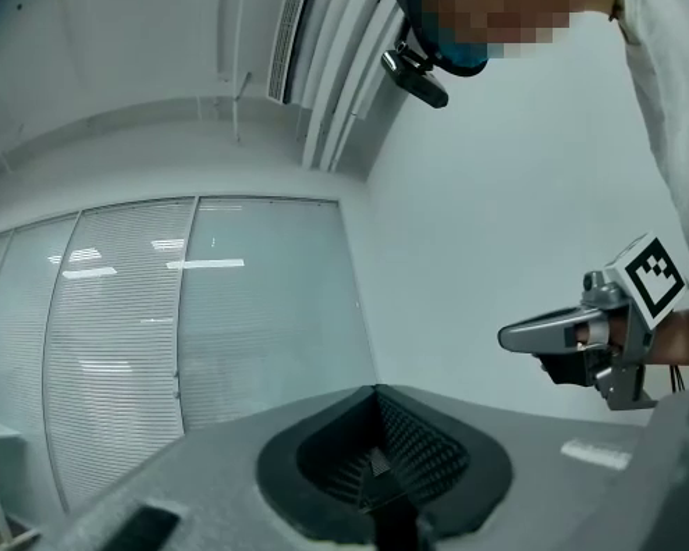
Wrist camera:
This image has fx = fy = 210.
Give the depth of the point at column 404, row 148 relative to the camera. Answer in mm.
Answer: 1459 millimetres
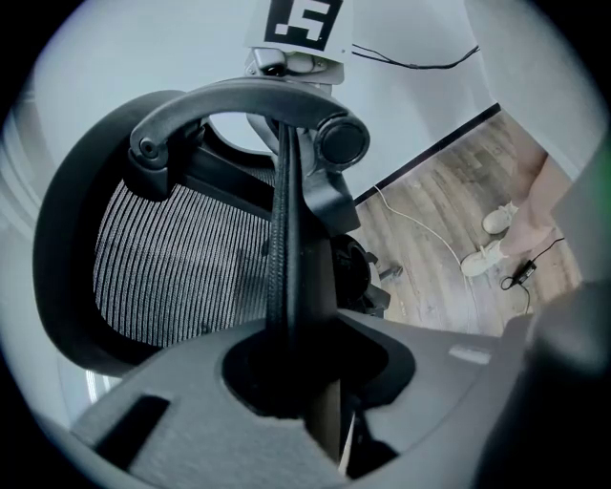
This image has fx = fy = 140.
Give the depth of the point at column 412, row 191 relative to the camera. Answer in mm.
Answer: 866 millimetres
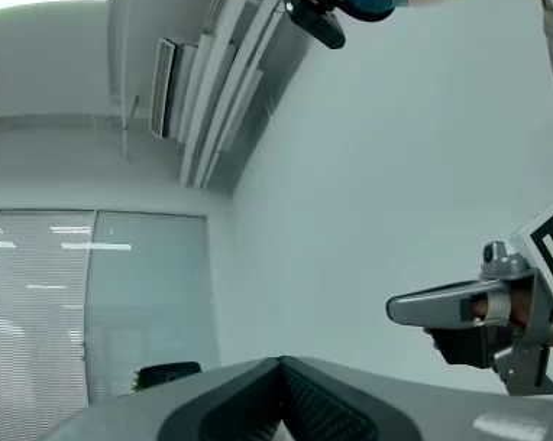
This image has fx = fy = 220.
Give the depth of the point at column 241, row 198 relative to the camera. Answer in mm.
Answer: 2437 millimetres
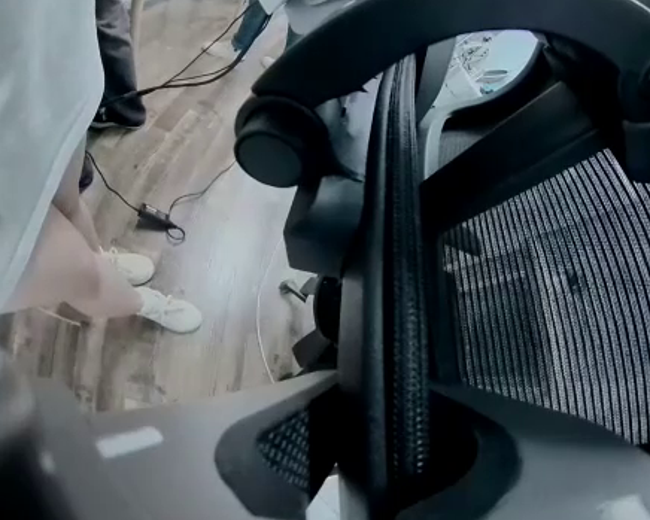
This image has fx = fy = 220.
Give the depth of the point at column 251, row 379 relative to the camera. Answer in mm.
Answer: 877 millimetres
